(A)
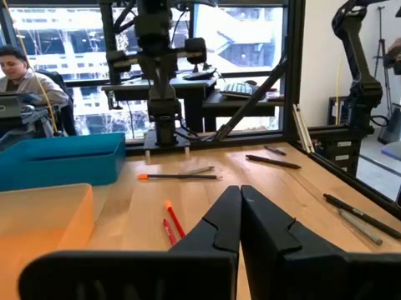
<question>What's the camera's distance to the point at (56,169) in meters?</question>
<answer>That's 0.56 m.</answer>
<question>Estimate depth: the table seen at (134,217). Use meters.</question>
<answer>0.45 m.</answer>
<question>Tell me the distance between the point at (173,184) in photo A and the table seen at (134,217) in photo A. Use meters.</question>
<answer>roughly 0.13 m</answer>
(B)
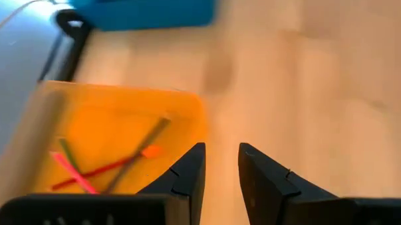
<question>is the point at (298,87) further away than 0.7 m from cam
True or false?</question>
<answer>False.</answer>
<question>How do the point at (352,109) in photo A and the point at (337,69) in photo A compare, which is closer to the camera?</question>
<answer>the point at (352,109) in photo A</answer>
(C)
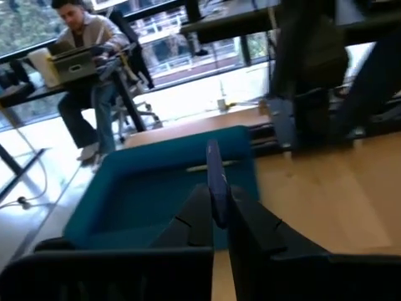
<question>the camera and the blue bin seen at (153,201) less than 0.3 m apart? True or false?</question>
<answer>False.</answer>
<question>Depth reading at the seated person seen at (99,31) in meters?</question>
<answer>Somewhere near 2.08 m.</answer>
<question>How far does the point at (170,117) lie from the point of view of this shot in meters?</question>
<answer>About 2.66 m.</answer>
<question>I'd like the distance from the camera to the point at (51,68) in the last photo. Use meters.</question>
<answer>Estimated at 1.63 m.</answer>
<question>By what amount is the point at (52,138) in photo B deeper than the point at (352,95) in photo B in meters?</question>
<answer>0.08 m.</answer>
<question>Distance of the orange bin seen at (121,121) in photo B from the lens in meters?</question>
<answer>It's roughly 0.33 m from the lens.</answer>
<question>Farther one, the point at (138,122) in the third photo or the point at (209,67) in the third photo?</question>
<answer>The point at (209,67) in the third photo, it's more distant.</answer>
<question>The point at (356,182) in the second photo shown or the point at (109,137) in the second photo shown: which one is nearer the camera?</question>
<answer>I'd say the point at (356,182) in the second photo shown.</answer>
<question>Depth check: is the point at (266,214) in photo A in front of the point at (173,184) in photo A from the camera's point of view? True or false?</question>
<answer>True.</answer>
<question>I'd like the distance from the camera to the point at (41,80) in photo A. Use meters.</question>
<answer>The depth is 2.13 m.</answer>
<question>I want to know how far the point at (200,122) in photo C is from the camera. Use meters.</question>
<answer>It's about 0.61 m away.</answer>
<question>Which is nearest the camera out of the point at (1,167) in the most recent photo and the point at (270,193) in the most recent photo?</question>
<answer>That's the point at (270,193) in the most recent photo.</answer>
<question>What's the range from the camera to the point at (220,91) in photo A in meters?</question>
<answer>Estimated at 1.31 m.</answer>
